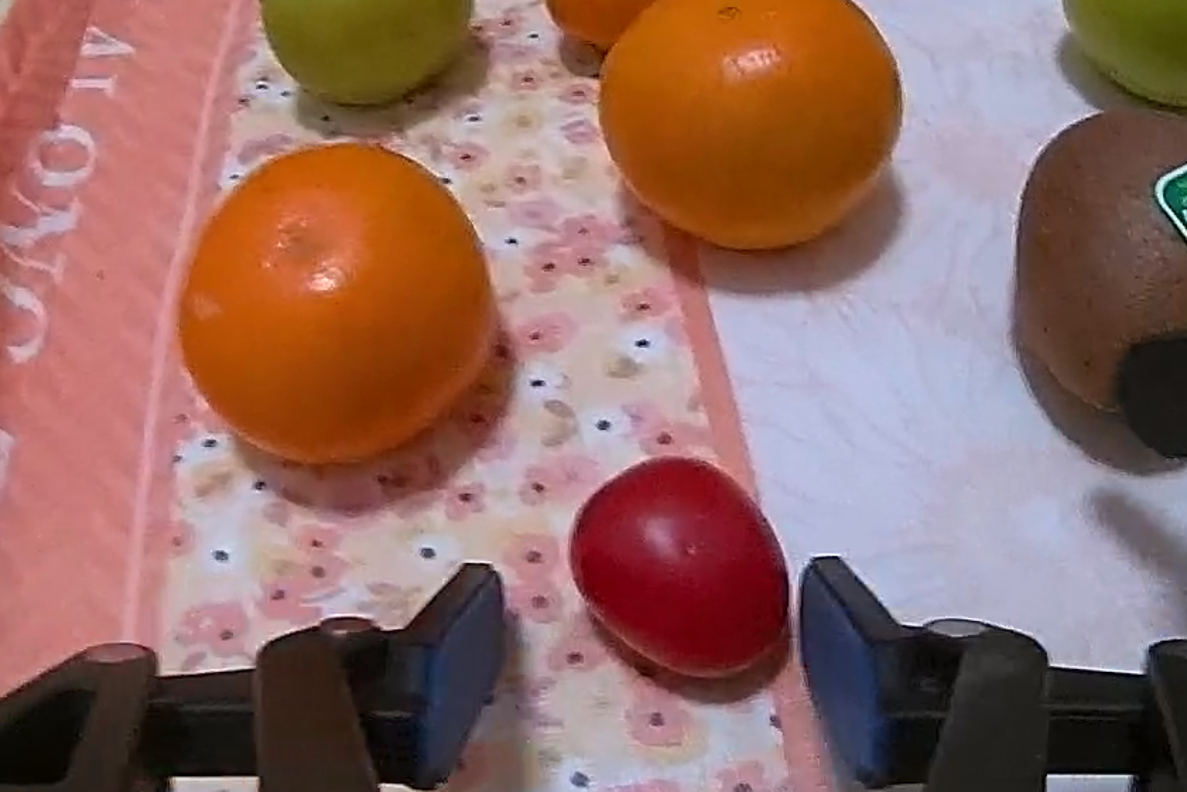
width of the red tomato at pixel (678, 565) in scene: 3 cm
